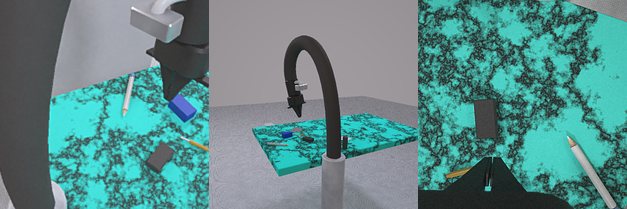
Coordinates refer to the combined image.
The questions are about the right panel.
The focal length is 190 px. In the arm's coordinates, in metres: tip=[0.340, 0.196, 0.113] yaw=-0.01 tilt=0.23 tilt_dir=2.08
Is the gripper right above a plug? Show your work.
Plug: pixel (458, 172)
Spot straight below the gripper: (510, 138)
Error right in the image ≈ -0.069 m
Error up in the image ≈ -0.049 m
Image right, in the arm's axes = (cos(yaw), sin(yaw)) = (cos(-0.01), sin(-0.01)) = (1.000, -0.010)
Image up, in the arm's axes = (-sin(yaw), cos(yaw)) = (0.010, 1.000)
Move = error right × image right + error up × image up = -0.069 × (1.000, -0.010) + (-0.049) × (0.010, 1.000) = (-0.069, -0.048) m
Goal = tip + move = (0.340, 0.196) + (-0.069, -0.048) = (0.271, 0.148) m
Length of the move = √((-0.069)² + (-0.048)²) = 0.084 m
Lined up (within 0.02 m)? 0.084 ≥ 0.02, so no
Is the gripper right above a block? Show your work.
Block: pixel (486, 118)
Spot straight below the gripper: (510, 138)
Error right in the image ≈ -0.031 m
Error up in the image ≈ 0.026 m
Image right, in the arm's axes = (cos(yaw), sin(yaw)) = (cos(-0.01), sin(-0.01)) = (1.000, -0.010)
Image up, in the arm's axes = (-sin(yaw), cos(yaw)) = (0.010, 1.000)
Move = error right × image right + error up × image up = -0.031 × (1.000, -0.010) + 0.026 × (0.010, 1.000) = (-0.031, 0.026) m
Goal = tip + move = (0.340, 0.196) + (-0.031, 0.026) = (0.309, 0.222) m
Length of the move = √((-0.031)² + 0.026²) = 0.040 m
Lined up (within 0.02 m)? 0.040 ≥ 0.02, so no
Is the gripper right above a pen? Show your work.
Pen: pixel (592, 174)
Spot straight below the gripper: (510, 138)
Error right in the image ≈ 0.104 m
Error up in the image ≈ -0.040 m
Image right, in the arm's axes = (cos(yaw), sin(yaw)) = (cos(-0.01), sin(-0.01)) = (1.000, -0.010)
Image up, in the arm's axes = (-sin(yaw), cos(yaw)) = (0.010, 1.000)
Move = error right × image right + error up × image up = 0.104 × (1.000, -0.010) + (-0.040) × (0.010, 1.000) = (0.104, -0.041) m
Goal = tip + move = (0.340, 0.196) + (0.104, -0.041) = (0.444, 0.155) m
Length of the move = √(0.104² + (-0.041)²) = 0.112 m
Lined up (within 0.02 m)? 0.112 ≥ 0.02, so no
